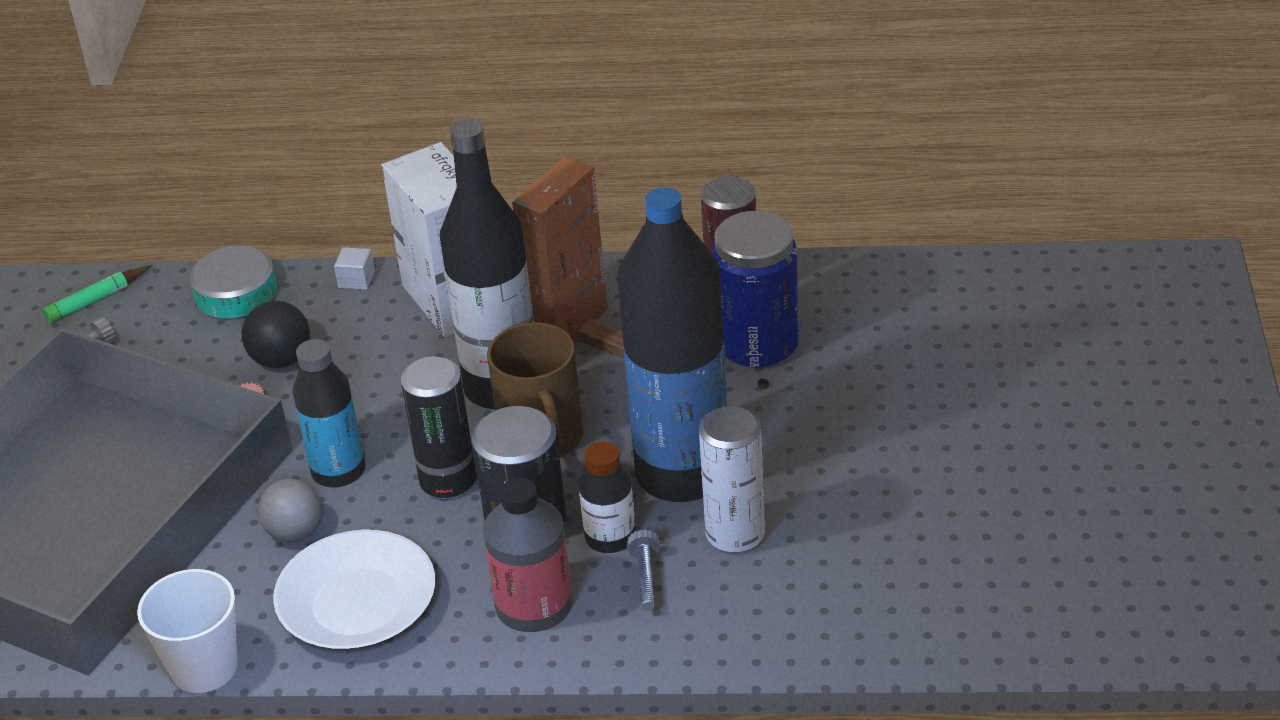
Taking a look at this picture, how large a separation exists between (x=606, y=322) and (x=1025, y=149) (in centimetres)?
151.3

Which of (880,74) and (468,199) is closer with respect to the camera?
(468,199)

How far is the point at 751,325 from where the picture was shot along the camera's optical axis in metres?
2.091

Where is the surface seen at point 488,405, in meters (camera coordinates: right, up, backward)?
(-0.145, -0.044, -2.109)

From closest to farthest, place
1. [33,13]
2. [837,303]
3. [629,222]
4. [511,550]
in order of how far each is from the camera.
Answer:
[511,550] < [837,303] < [629,222] < [33,13]

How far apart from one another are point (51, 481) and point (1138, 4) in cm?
238.0

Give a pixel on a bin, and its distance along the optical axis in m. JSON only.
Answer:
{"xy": [115, 486], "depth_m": 2.059}

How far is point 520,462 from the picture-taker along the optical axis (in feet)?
6.224

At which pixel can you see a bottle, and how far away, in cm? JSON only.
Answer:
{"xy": [670, 347], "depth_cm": 187.8}

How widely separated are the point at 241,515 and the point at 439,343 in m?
0.285

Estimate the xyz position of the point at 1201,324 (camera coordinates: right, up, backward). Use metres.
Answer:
(0.545, 0.034, -2.138)

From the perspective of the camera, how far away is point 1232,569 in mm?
1893

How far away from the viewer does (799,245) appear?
338.0 cm

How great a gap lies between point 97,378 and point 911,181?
166.4 centimetres

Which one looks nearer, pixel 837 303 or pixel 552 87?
pixel 837 303

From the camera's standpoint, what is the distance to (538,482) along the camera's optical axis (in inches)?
75.56

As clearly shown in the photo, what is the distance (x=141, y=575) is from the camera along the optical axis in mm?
1916

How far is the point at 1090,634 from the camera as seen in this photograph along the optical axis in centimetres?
184.8

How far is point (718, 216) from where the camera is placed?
2119mm
